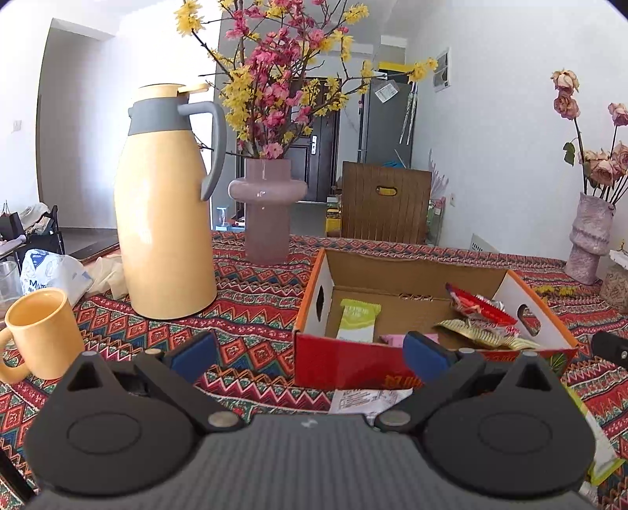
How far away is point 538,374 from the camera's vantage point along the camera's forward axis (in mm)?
68

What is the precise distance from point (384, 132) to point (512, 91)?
74.54 inches

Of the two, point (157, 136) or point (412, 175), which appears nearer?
point (157, 136)

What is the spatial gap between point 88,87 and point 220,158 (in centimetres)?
363.8

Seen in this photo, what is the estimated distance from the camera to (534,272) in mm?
598

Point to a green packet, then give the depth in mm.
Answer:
[357, 320], 363 mm

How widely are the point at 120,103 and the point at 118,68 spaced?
45.9 cm

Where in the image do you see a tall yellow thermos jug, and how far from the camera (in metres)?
[165,204], 0.315 metres

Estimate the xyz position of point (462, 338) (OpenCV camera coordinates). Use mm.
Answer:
(204, 103, 349)

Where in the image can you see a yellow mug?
[39, 334]

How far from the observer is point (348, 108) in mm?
4134

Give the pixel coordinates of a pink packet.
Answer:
[393,339]

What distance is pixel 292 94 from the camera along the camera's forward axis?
1.286 ft

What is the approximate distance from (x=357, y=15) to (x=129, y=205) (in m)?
0.55

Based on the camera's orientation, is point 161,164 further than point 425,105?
No

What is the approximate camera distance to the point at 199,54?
2.19 metres

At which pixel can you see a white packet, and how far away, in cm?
[369, 400], 22.7 cm

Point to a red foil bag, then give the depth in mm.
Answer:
(477,304), 304 mm

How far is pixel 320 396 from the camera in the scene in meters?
0.27

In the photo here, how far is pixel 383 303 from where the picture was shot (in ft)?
1.45

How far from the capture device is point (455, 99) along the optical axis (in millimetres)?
1696

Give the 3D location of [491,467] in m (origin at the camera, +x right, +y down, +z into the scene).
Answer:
(0.034, 0.039, 0.037)

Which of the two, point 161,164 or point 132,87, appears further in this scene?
point 132,87
